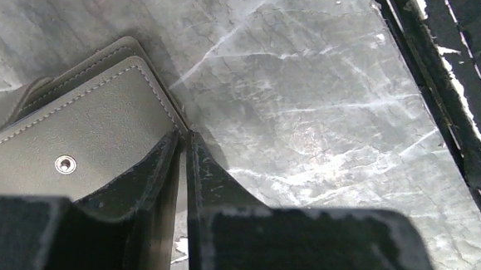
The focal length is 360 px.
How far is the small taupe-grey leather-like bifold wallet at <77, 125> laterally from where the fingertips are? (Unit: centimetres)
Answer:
left: 4.9 centimetres
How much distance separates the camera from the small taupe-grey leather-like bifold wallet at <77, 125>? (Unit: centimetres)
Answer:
around 16.3 centimetres
